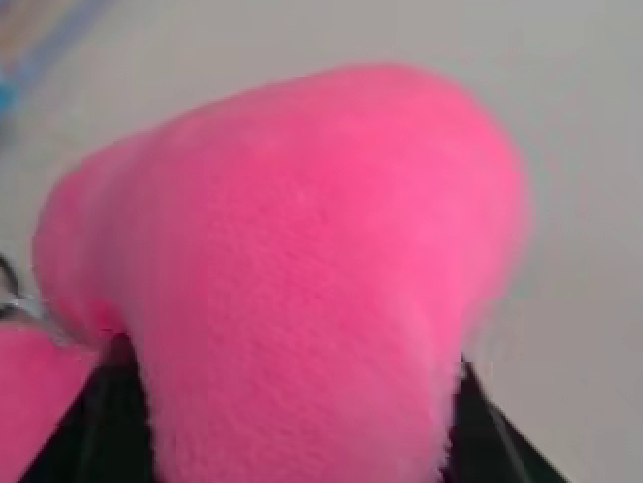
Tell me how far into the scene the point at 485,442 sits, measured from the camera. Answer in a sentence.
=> Seen from the camera, the point at 485,442 lies at a depth of 6.4 cm.
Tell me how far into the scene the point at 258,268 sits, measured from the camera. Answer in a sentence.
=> Seen from the camera, the point at 258,268 lies at a depth of 6.5 cm.
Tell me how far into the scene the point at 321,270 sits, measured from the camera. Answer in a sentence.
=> Seen from the camera, the point at 321,270 lies at a depth of 6.4 cm.
